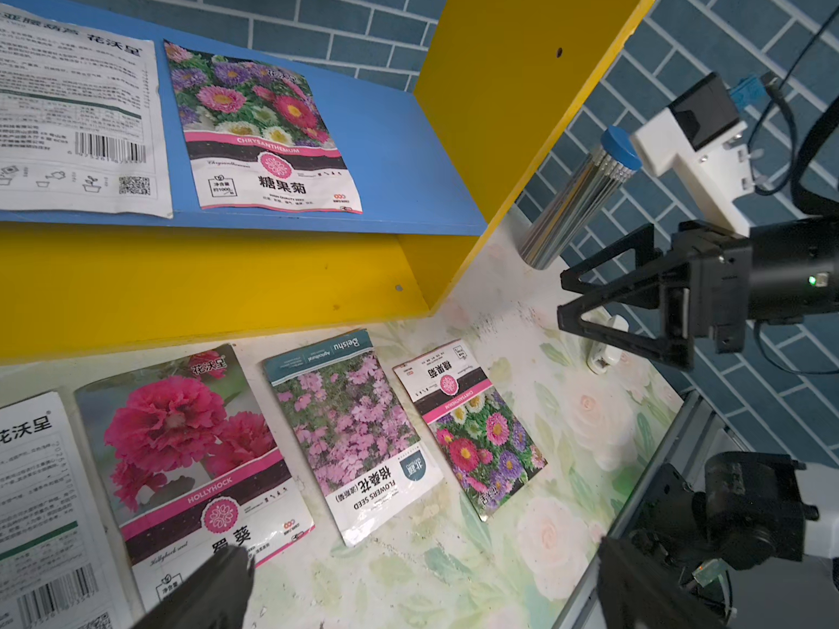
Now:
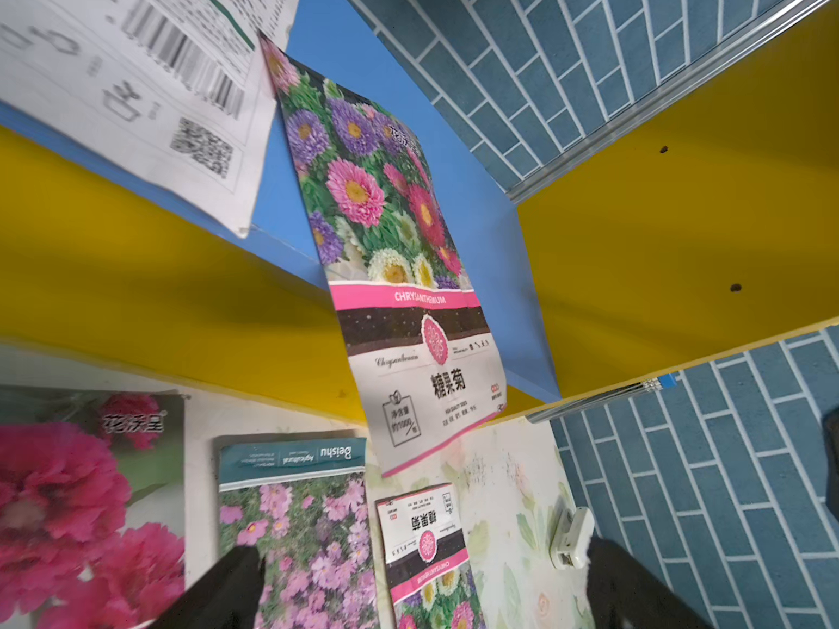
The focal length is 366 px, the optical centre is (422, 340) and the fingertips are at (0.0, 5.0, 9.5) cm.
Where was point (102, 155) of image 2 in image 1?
[93, 211]
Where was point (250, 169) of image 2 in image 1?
[162, 183]
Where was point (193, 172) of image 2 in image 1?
[134, 199]
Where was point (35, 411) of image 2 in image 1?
[157, 375]
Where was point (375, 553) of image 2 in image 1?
[400, 397]
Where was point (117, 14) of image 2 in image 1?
[71, 147]
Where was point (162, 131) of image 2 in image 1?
[113, 188]
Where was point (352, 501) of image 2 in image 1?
[369, 369]
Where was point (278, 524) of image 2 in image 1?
[318, 394]
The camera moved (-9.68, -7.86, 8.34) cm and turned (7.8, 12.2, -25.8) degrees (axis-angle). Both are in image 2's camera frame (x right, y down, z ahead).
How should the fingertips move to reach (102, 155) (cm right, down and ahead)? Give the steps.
Same point in image 1: (93, 211)
Lens distortion: small
Without the rotation = (93, 211) rotated by (-7.8, -12.2, 25.8) degrees = (55, 76)
Parallax in y = 76 - 155 = -79 px
Pixels from centre = 76 - 340 = -264 px
Depth = (focal length * move down - pixels from centre * move ahead) / parallax = (366 * (-7.86) - (-264) * 8.34) / (-79) = (-2876.76 - (-2201.76)) / (-79) = -675 / (-79) = 8.5 cm
Right of the camera ≈ -7.4 cm
Down from the camera ≈ -4.0 cm
From the fingertips = (right, down, depth) - fingertips = (-7.4, -4.0, 8.5) - (0.0, 5.0, 9.5) = (-7.4, -9.0, -1.0) cm
If I closed now, would that point be between the fingertips? no
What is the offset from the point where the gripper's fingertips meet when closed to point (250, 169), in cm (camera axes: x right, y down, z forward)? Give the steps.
Same point in image 1: (162, 183)
Lens distortion: small, but non-square pixels can throw off triangulation
Depth ≈ 12.2 cm
Right of the camera ≈ -5.7 cm
Down from the camera ≈ -5.3 cm
From the fingertips = (right, down, depth) - fingertips = (-5.7, -5.3, 12.2) - (0.0, 5.0, 9.5) = (-5.7, -10.3, 2.7) cm
If I closed now, would that point be between the fingertips? no
